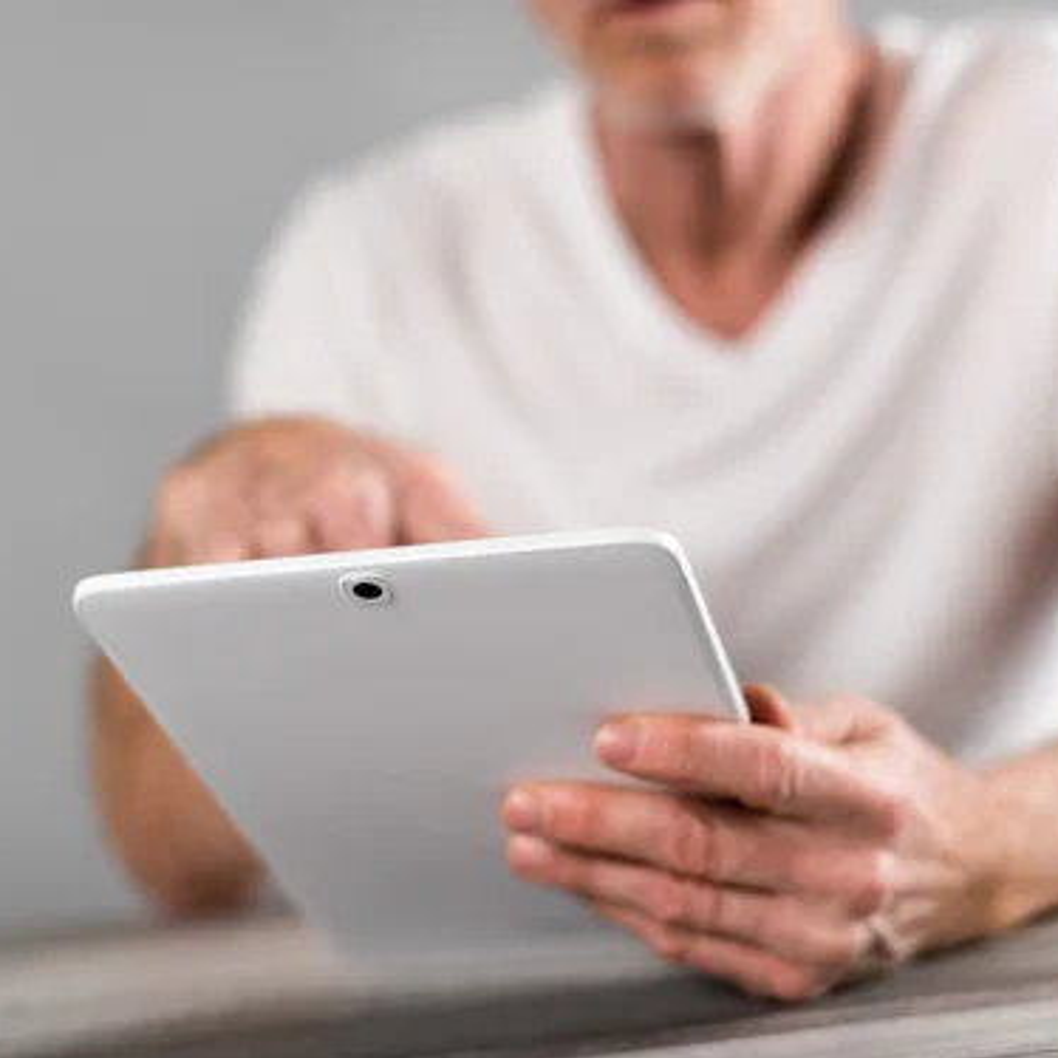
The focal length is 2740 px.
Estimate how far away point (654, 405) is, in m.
1.394
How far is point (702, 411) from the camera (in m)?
1.376
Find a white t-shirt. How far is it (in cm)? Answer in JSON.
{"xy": [844, 386], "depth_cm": 135.3}
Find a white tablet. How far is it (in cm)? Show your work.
Pixel: (414, 714)
Opposite edges: (165, 725), (736, 697)
Span in the image = √((736 - 165)² + (725 - 697)²) = 572 px
True span ≈ 18.3 cm
Depth = focal length · true span / span in the image = 2740 · 18.3 / 572 = 87.7 cm
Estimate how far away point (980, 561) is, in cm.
134.0
